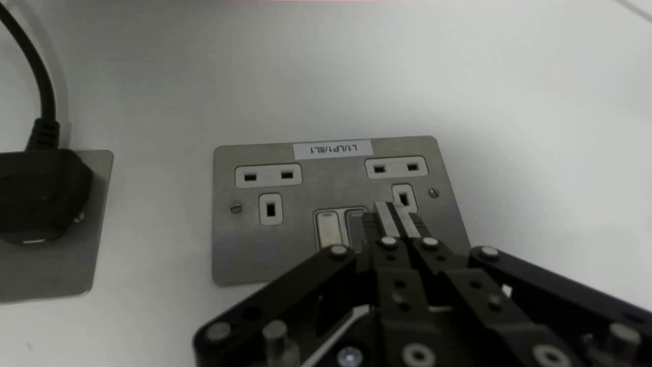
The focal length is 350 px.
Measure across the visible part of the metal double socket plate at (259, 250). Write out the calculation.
Actual size: about 14.6 cm
Edge pixels: (213, 216), (453, 192)
Size in the image = sqrt((453 - 213)^2 + (216 - 192)^2) = 241 px
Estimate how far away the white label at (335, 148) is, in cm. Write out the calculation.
Actual size: about 5.1 cm
Edge pixels: (294, 151), (372, 146)
Size in the image = sqrt((372 - 294)^2 + (151 - 146)^2) = 78 px
Distance from the camera = focal length * actual size / size in the image = 350 * 5.1 / 78 = 22.9 cm
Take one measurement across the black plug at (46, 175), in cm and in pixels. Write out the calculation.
Actual size: about 5.6 cm
Edge pixels: (46, 140), (46, 240)
Size in the image = 240 - 140 = 100 px
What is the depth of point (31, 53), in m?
0.215
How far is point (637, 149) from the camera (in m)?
0.248
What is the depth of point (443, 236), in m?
0.205
